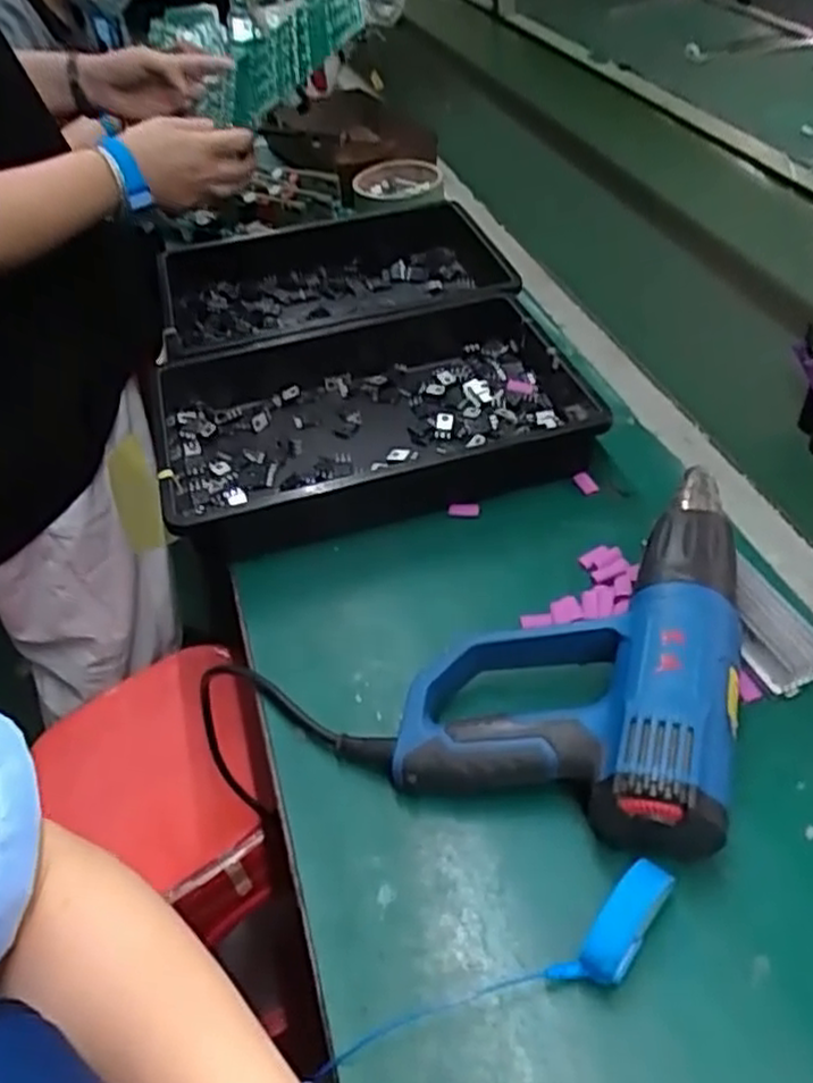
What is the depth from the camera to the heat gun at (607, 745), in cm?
54.9
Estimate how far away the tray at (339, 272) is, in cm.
92.1
